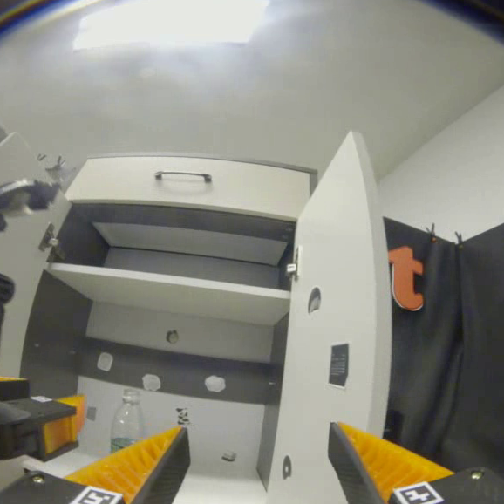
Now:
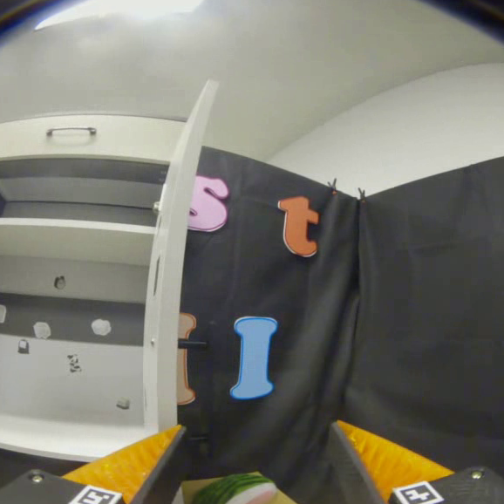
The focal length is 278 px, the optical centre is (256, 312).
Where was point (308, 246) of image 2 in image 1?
[415, 299]
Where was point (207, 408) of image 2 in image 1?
hidden
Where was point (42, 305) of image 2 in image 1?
[151, 358]
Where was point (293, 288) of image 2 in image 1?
[401, 343]
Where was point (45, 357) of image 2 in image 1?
[152, 408]
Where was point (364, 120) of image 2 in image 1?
[443, 156]
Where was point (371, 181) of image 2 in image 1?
[467, 224]
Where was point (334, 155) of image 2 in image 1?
[425, 197]
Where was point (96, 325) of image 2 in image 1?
[209, 382]
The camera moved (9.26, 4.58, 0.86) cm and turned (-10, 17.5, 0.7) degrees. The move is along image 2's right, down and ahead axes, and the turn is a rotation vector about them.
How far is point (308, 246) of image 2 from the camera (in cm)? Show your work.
Same point in image 1: (415, 299)
Lens distortion: too large to triangulate
Estimated depth: about 100.2 cm
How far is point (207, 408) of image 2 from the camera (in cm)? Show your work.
Same point in image 1: hidden, so can't triangulate
Estimated depth: about 79.3 cm
